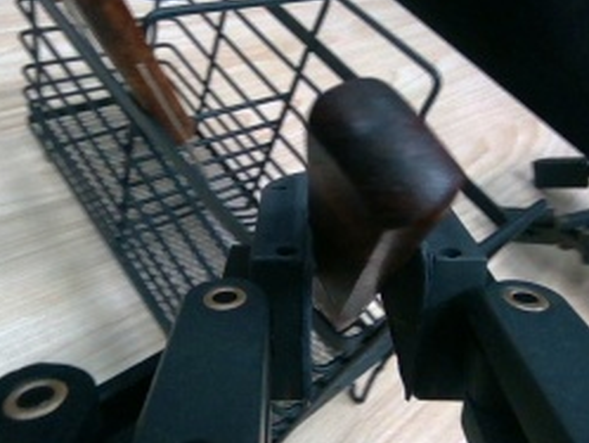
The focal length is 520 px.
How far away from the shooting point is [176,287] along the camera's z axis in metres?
0.26

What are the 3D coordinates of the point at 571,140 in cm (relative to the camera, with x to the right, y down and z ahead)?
(64.0, -18.6, 117.1)

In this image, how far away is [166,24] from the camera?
0.40 meters

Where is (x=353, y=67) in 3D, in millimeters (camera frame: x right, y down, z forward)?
(51, -132, 436)

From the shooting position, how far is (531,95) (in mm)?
1210

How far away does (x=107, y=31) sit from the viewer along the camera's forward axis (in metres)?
0.12

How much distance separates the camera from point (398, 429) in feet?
0.81

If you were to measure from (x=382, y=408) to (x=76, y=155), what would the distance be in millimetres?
213

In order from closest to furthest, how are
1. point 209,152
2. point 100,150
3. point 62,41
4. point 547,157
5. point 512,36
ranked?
point 100,150 < point 209,152 < point 62,41 < point 547,157 < point 512,36

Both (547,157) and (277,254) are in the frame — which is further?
(547,157)

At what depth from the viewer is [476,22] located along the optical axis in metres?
1.27

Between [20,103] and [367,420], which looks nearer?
[367,420]

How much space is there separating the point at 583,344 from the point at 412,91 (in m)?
0.40

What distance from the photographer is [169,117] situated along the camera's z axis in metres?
0.15

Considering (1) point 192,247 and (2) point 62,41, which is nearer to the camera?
(1) point 192,247

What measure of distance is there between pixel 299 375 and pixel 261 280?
0.056ft

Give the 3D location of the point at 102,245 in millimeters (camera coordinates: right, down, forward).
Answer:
(-98, 12, 263)

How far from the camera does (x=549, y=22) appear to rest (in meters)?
1.14

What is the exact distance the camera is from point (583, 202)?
16.09 inches

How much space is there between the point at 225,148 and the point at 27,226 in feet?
0.40

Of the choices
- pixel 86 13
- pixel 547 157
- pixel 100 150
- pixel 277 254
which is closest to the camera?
pixel 277 254

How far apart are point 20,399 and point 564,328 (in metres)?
0.07

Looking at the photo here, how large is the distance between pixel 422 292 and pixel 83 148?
26.5 cm
